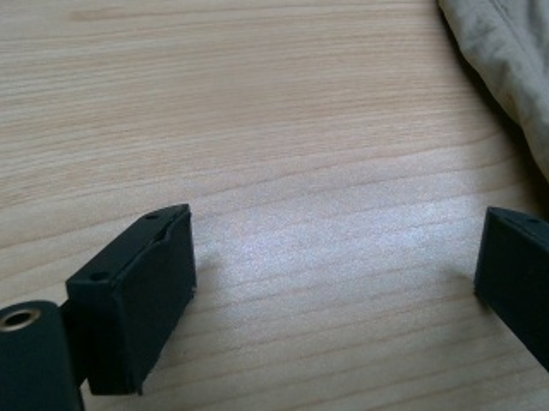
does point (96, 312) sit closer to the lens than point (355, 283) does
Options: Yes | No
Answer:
Yes
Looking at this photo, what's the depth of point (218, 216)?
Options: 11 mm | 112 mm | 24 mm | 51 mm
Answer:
112 mm
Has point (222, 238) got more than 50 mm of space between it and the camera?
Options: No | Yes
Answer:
Yes
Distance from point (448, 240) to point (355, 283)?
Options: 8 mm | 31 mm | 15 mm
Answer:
31 mm
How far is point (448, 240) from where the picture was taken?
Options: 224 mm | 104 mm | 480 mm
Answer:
104 mm
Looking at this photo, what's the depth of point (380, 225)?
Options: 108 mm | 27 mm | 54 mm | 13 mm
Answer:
108 mm
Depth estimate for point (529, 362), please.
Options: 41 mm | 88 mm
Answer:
88 mm
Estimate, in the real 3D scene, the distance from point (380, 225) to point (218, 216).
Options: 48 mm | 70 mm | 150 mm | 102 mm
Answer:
48 mm
